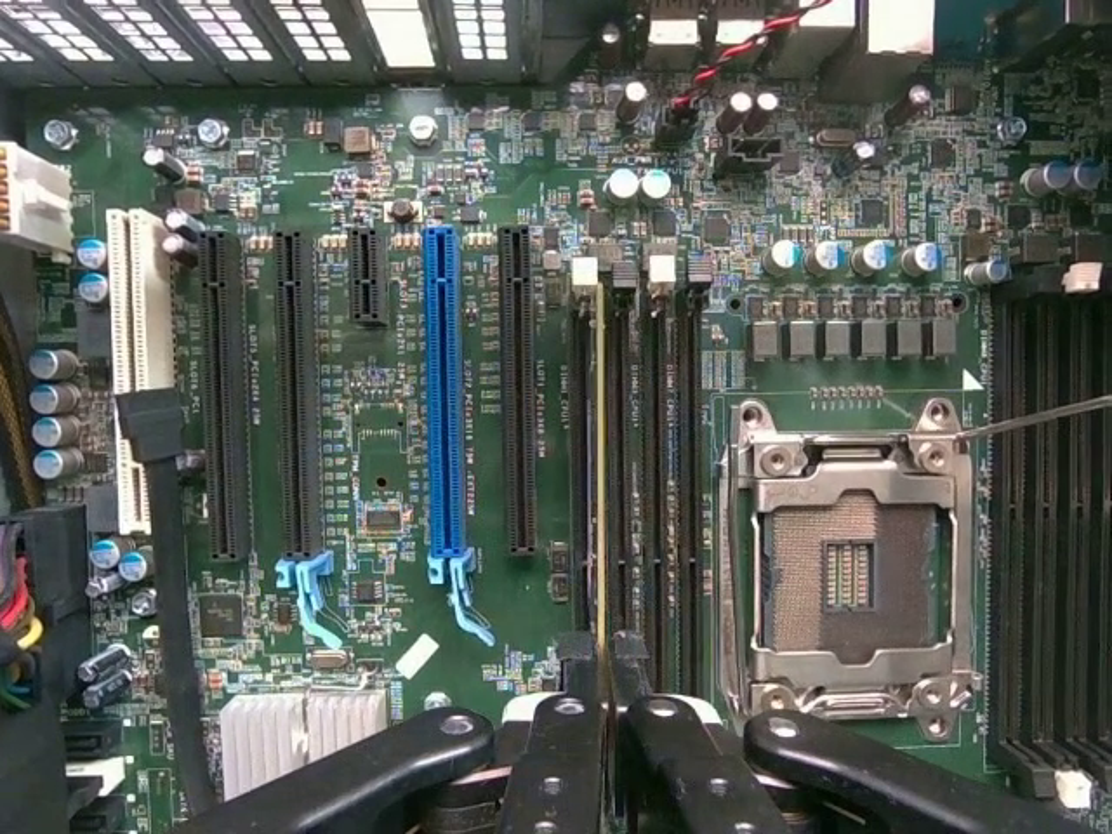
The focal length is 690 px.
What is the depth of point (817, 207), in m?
0.20
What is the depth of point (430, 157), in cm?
19.5
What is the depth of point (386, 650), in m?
0.20
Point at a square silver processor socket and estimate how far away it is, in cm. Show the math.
Position in the image: (853, 565)
Opposite edges: (846, 434), (849, 719)
Size in the image = sqrt((849 - 846)^2 + (719 - 434)^2) = 285 px
Actual size: about 8.4 cm
Distance = focal length * actual size / size in the image = 690 * 8.4 / 285 = 20.3 cm
